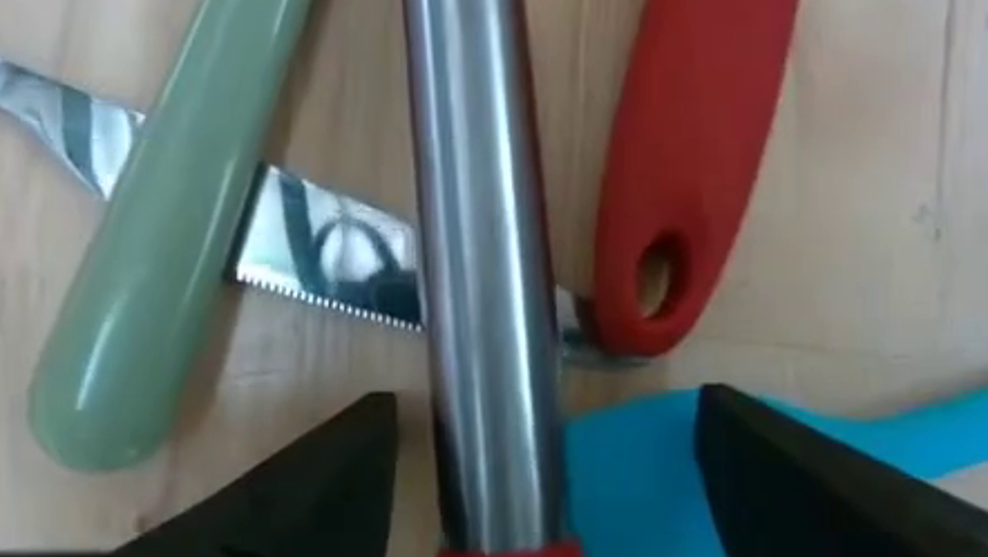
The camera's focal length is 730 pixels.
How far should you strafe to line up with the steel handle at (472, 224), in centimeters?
left 1.2 cm

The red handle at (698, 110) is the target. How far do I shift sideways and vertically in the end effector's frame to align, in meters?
right 0.019 m and up 0.045 m

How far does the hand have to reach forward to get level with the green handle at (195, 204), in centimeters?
approximately 0.7 cm

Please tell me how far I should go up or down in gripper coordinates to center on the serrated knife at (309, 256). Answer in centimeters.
up 2.4 cm

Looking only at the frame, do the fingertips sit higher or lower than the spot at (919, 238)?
lower

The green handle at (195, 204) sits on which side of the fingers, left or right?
left

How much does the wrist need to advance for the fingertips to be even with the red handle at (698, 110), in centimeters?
approximately 0.9 cm

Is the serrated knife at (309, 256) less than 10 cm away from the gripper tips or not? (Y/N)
Y

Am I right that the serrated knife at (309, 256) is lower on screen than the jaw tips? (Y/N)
N

